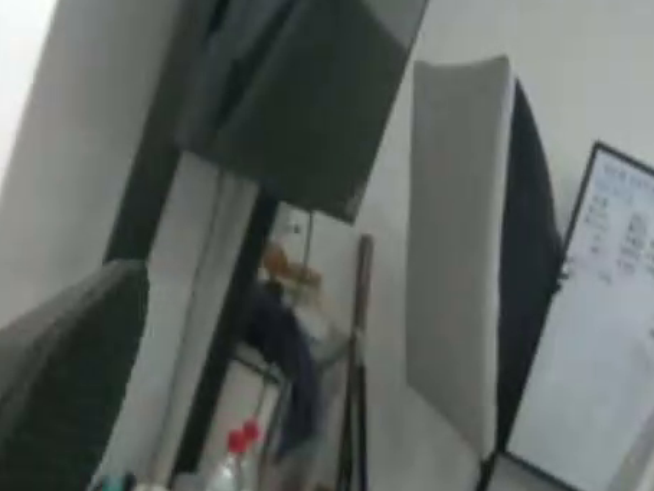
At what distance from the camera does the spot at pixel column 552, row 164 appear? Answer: Roughly 2487mm.
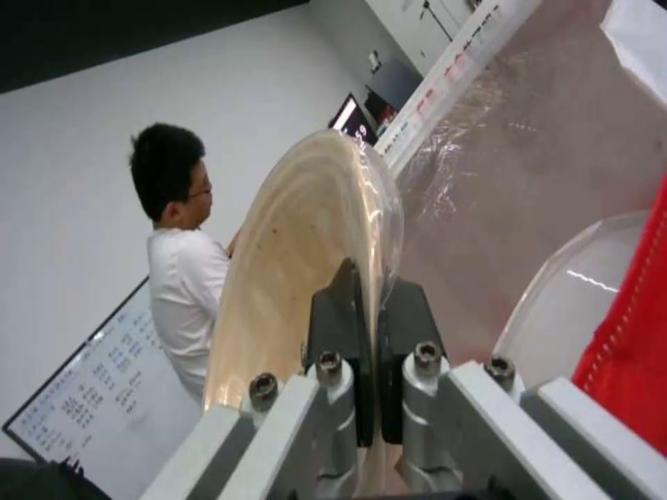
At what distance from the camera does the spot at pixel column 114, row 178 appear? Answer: Roughly 2541mm.
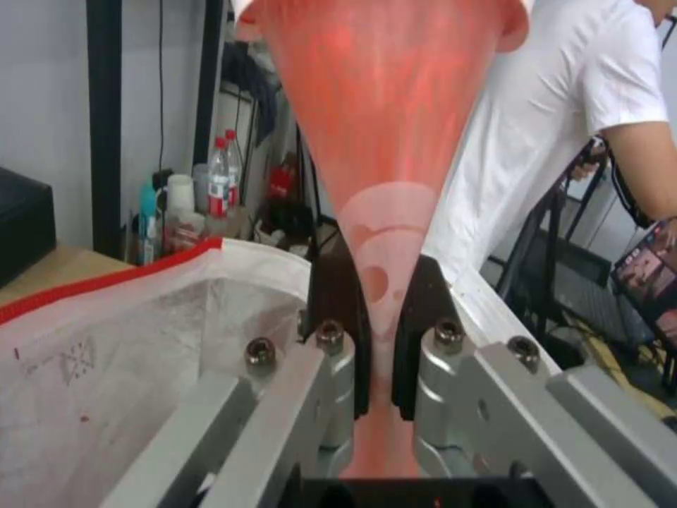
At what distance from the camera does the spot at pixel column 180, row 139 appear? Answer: Roughly 1108mm.
